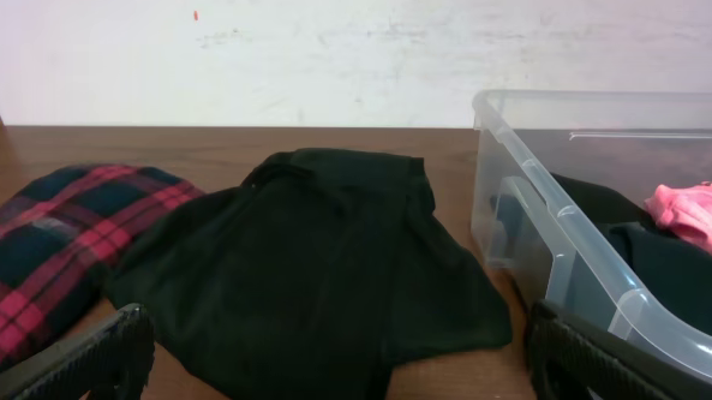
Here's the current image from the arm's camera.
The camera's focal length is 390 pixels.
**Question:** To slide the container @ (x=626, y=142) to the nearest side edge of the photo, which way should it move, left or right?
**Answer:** right

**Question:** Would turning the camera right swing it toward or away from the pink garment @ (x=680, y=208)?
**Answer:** toward

